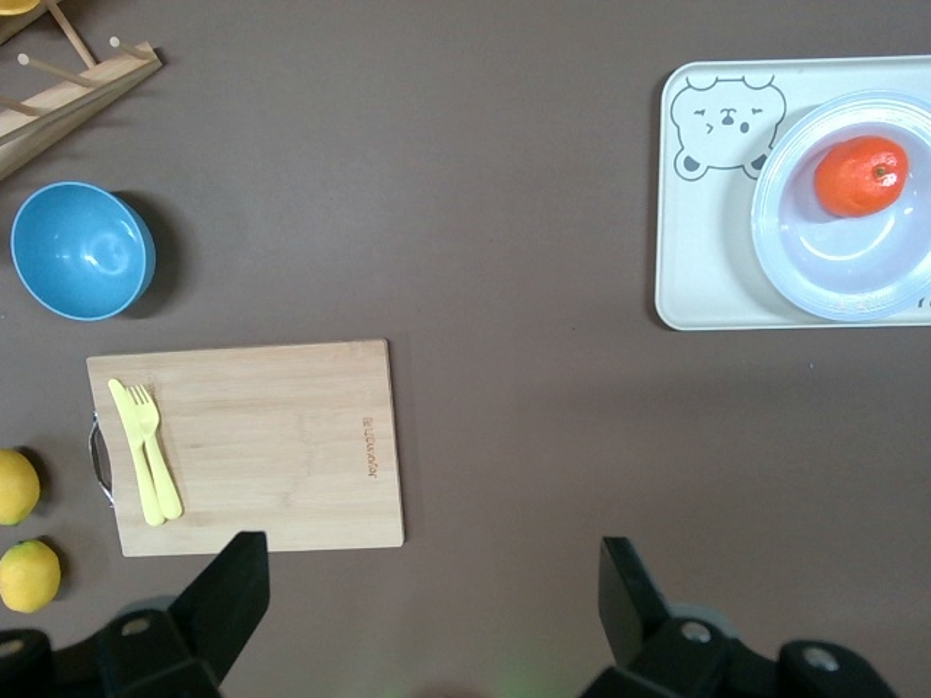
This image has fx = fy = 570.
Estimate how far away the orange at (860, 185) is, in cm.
53.3
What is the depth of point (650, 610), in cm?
11.5
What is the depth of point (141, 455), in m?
0.62
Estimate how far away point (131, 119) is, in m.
0.58
